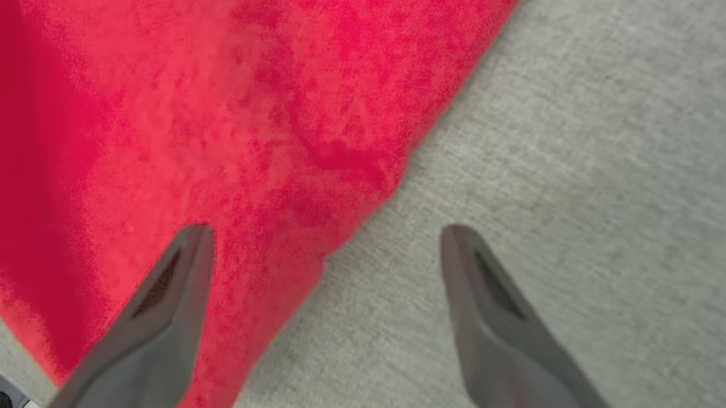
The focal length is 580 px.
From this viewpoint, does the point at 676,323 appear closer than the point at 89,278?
Yes

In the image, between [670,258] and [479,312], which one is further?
[670,258]

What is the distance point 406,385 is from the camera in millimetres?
166

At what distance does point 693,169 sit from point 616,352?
0.049 meters

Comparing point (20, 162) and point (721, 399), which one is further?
point (20, 162)

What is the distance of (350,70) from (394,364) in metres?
0.083

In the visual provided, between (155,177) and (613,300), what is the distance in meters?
0.133

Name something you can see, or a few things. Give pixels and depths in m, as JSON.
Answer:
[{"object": "garment", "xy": [101, 26], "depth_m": 0.169}]

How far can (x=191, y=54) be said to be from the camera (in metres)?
0.160

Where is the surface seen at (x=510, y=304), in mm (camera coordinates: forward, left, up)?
(89, -22, -15)

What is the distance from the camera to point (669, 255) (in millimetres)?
145

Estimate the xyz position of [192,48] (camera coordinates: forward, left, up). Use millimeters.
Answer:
(160, 48, 44)

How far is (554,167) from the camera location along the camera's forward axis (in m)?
0.149

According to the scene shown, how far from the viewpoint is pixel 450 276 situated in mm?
101

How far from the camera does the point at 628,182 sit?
5.74 inches

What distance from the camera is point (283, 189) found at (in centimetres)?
15.6

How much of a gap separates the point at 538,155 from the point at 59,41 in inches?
5.83

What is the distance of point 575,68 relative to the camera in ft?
0.479
